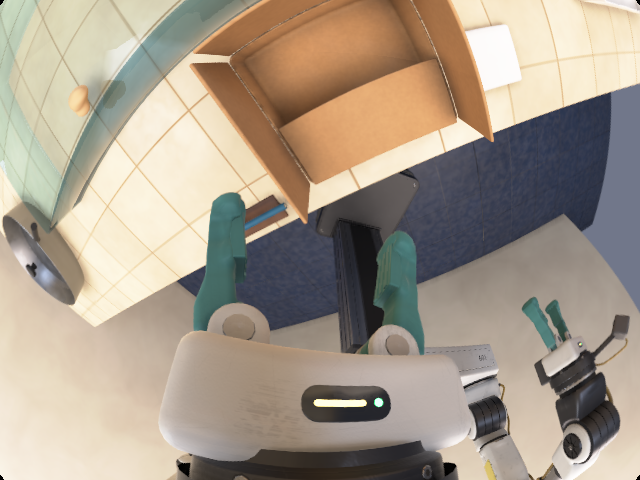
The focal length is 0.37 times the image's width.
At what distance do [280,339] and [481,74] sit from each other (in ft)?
7.934

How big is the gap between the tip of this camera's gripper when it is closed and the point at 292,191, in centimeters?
12.8

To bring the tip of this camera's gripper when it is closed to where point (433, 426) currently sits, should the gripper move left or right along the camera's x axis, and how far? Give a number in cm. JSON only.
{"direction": "right", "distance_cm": 2.7}

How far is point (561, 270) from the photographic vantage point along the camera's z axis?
3.825 feet

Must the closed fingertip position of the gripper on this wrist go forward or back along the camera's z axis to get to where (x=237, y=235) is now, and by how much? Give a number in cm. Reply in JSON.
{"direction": "back", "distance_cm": 3.2}

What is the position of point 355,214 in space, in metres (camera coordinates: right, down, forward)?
(0.172, -0.123, 1.143)

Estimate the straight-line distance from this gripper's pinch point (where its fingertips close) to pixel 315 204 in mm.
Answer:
288

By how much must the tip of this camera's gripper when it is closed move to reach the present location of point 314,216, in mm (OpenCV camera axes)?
(-32, -136, 1323)

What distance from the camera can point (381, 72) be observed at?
26.2 cm

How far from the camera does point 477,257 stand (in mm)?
1710

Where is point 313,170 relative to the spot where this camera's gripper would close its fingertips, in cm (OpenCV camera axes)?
(-0.7, -8.3, 17.5)

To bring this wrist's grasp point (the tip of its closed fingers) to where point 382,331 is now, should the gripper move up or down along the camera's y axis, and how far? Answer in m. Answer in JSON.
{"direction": "down", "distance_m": 0.037}

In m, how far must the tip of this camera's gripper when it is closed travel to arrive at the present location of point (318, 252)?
1.518

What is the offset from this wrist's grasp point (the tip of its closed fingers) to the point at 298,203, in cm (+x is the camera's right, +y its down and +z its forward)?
(-2.0, -3.1, 12.0)

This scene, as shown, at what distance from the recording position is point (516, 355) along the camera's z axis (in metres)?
1.059

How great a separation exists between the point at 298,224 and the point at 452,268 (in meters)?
1.322

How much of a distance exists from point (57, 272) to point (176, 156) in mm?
908

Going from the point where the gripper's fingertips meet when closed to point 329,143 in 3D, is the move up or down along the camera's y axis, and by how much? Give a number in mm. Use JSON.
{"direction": "up", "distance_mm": 111}

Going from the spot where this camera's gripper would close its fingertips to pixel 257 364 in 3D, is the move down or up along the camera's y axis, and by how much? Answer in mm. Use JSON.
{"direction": "down", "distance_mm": 31}

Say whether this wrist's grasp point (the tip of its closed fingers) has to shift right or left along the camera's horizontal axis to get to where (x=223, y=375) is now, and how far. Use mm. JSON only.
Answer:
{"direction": "left", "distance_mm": 17}
